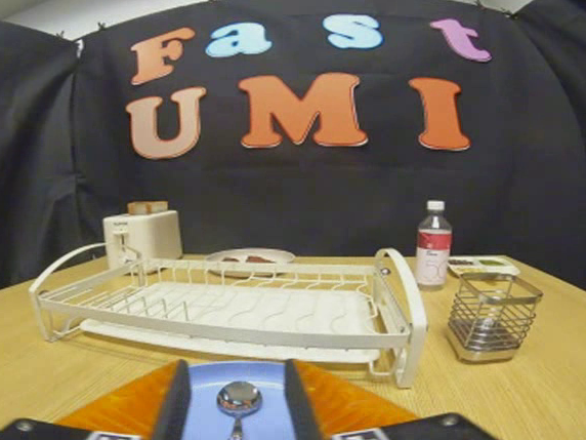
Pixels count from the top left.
the point at [76, 100] or the cream toaster seen at [142, 234] nearer camera	The cream toaster seen at [142, 234].
distance from the dish rack seen at [227, 315] to the cream toaster seen at [142, 234]	342 millimetres.
depth of the dish rack seen at [227, 315]	433 millimetres.
the point at [260, 282] depth estimate	620 millimetres.
depth reading for the point at [299, 291]	555 millimetres.
sensor-to-point at [321, 281] distance	613 millimetres.
